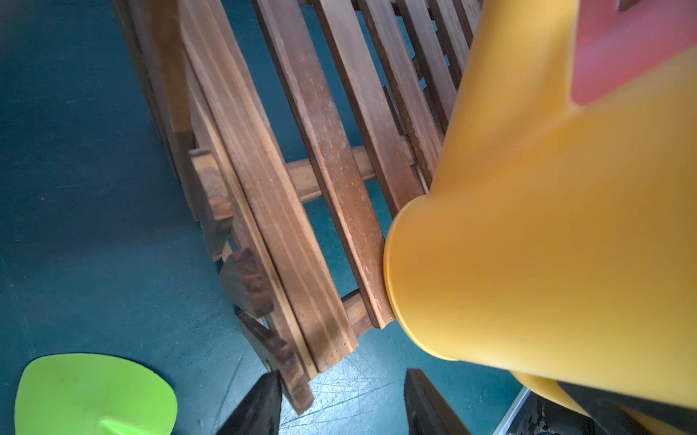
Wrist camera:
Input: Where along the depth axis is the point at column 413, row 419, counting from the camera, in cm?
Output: 7.9 cm
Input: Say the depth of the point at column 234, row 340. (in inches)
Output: 8.9 in
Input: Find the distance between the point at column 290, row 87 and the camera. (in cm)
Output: 12.2 cm
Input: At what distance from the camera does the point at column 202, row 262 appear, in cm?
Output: 22.1 cm
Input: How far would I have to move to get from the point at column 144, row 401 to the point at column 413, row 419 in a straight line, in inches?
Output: 8.3 in
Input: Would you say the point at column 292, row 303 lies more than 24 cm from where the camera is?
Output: No
